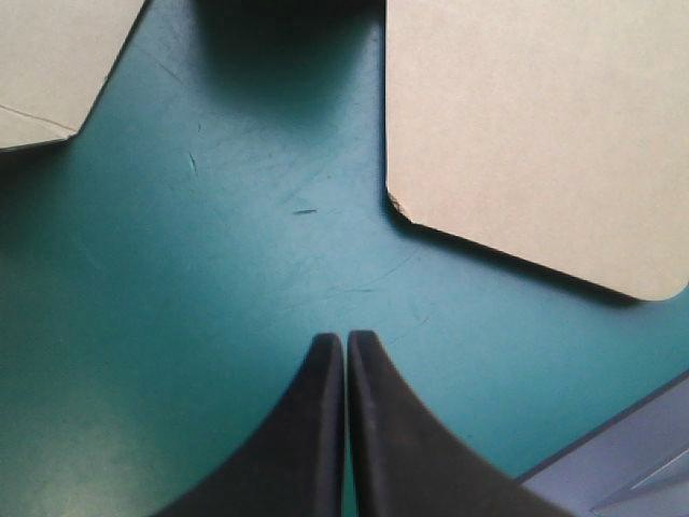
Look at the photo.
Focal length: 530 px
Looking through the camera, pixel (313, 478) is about 6.5 centimeters away.
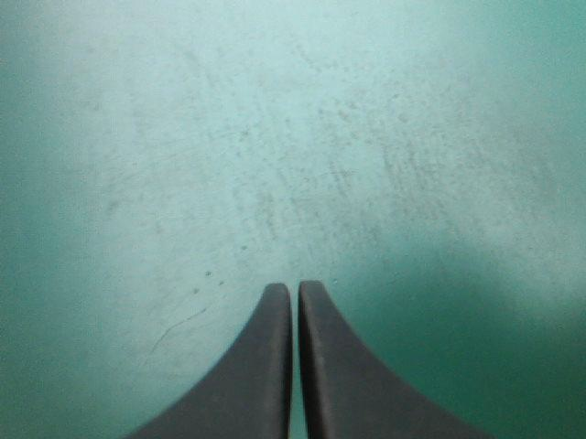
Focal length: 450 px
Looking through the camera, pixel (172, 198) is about 32.0 centimeters away.
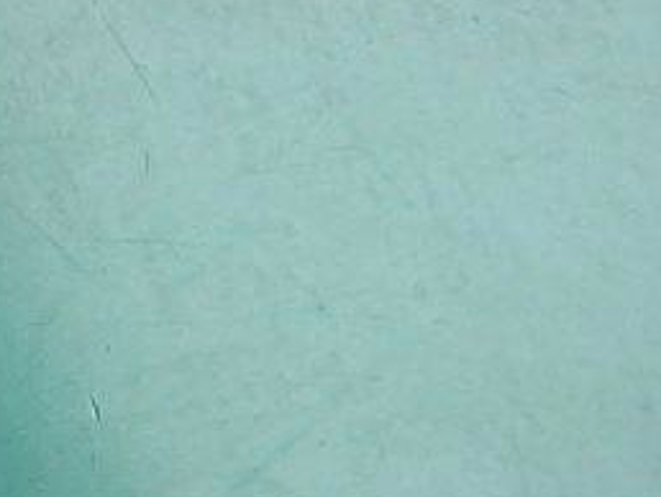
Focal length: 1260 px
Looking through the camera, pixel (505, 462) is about 31.3 centimeters away.
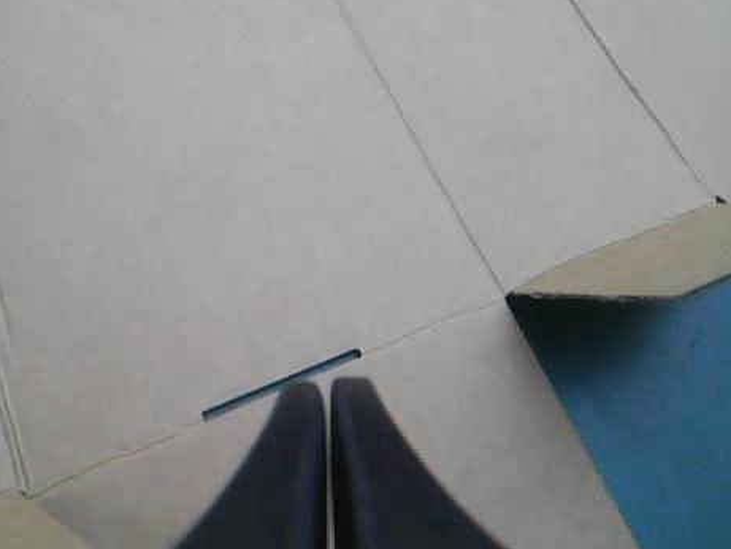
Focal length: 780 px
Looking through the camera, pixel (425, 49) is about 34.5 centimeters away.
